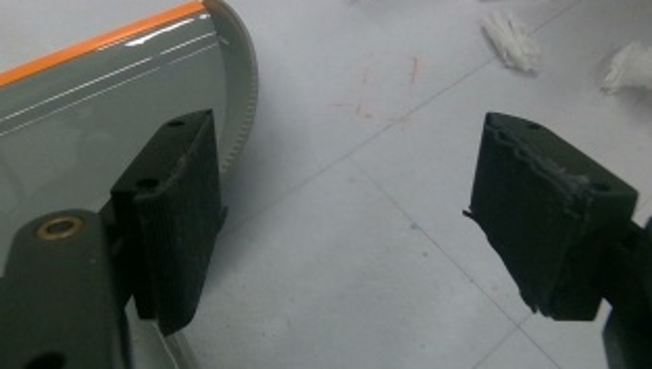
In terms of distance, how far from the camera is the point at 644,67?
0.21 meters

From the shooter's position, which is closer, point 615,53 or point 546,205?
point 546,205

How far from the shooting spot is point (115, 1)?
25.4cm

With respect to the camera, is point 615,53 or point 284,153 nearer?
point 284,153

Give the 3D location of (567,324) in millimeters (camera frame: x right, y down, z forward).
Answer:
(83, 48, 155)

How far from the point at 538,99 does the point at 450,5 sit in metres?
0.07

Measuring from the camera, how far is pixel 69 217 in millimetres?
80

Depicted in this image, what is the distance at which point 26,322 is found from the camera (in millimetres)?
59

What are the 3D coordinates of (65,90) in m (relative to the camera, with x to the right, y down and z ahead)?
(-0.125, -0.045, 0.215)

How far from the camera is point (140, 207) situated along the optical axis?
76mm

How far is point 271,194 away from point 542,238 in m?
0.12

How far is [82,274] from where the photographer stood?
67 millimetres

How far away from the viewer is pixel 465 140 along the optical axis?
19.8cm

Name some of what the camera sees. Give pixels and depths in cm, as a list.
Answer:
- dustpan (36, 134): 20.3 cm

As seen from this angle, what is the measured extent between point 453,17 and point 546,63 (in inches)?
2.11

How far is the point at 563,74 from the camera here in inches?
8.58

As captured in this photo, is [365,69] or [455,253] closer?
[455,253]

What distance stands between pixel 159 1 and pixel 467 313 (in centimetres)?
22.7
